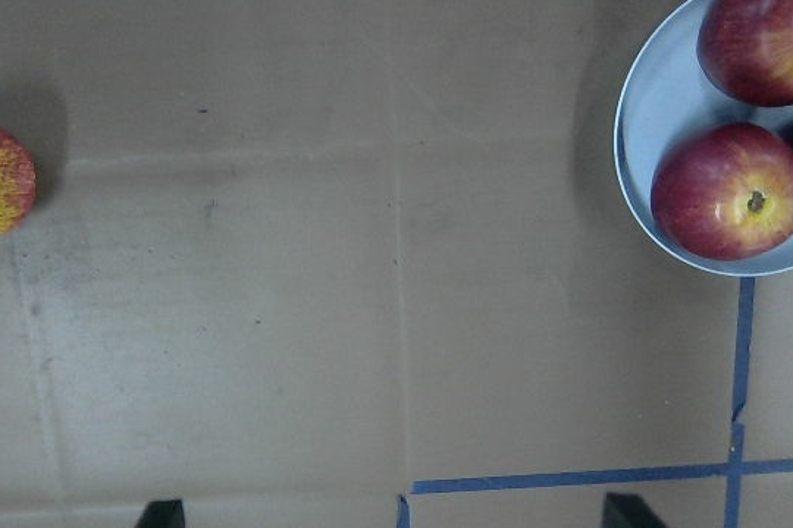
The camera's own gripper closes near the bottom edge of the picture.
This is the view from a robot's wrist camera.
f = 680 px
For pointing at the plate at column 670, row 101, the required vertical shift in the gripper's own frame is up.
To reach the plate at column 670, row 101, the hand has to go right.
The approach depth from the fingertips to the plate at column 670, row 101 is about 28.2 cm.
